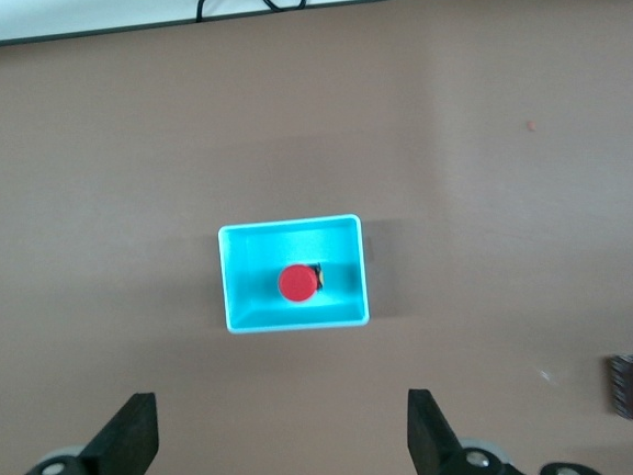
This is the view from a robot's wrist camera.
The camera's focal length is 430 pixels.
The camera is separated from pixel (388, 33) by 48.1 cm.
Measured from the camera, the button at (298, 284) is 41.3 cm away.
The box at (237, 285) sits 45.7 cm from the camera.
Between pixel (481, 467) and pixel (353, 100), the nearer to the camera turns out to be pixel (481, 467).
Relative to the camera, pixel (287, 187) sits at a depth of 49.3 cm.
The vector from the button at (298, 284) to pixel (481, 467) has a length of 31.7 cm.
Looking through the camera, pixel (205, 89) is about 50.2 cm away.
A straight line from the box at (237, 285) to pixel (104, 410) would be 24.6 cm long.
